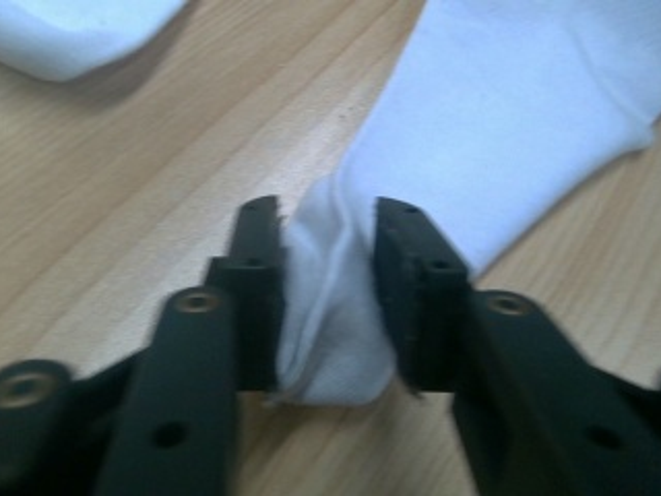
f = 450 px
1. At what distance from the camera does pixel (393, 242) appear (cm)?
8.7 cm
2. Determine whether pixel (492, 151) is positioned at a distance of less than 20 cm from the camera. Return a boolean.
true
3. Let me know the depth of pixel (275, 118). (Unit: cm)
12.9 cm
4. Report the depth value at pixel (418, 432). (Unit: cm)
10.4 cm
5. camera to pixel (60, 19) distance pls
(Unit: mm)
117 mm
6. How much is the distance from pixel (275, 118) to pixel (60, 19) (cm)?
6.4 cm
